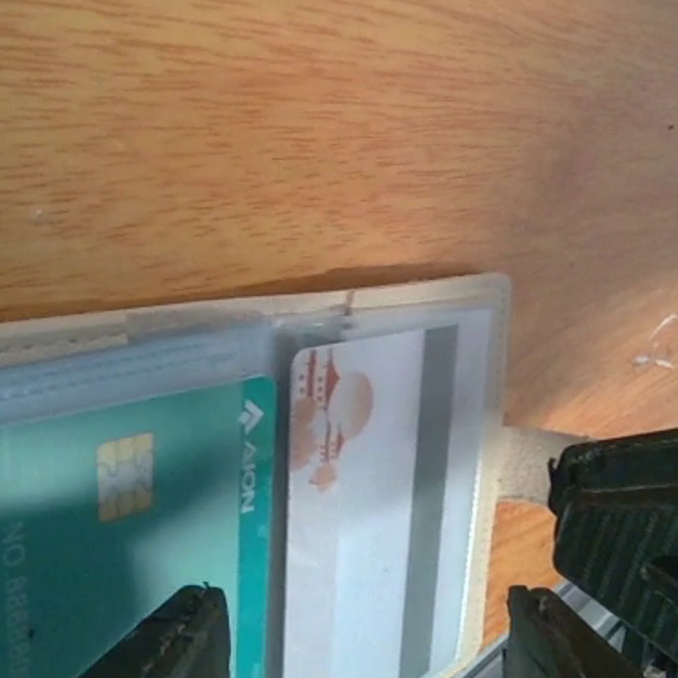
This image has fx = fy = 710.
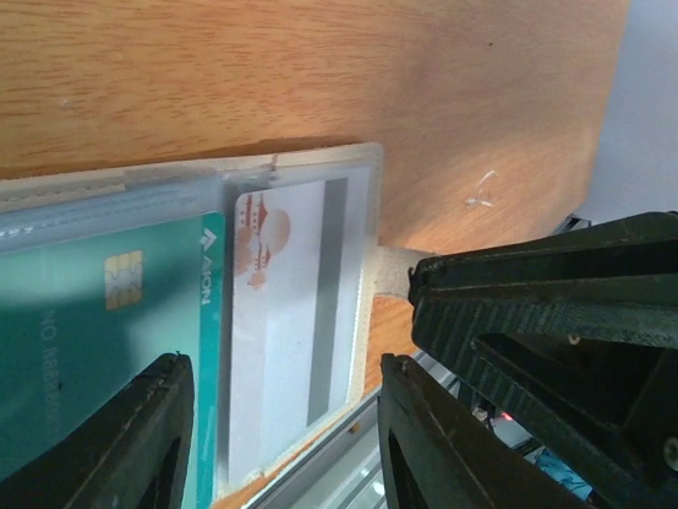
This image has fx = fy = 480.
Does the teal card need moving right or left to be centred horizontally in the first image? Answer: right
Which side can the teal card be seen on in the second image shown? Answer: left
